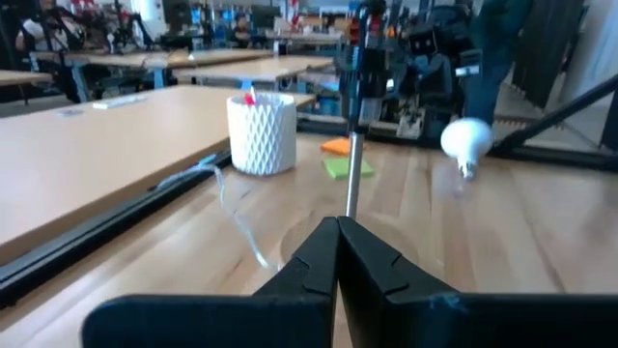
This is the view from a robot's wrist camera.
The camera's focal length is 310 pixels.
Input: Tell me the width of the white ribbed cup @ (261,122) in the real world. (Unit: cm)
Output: 11.3 cm
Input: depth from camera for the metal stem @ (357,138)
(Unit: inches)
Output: 10.3 in
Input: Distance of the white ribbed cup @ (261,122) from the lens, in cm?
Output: 50.6 cm
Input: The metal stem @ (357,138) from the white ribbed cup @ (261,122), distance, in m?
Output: 0.278 m
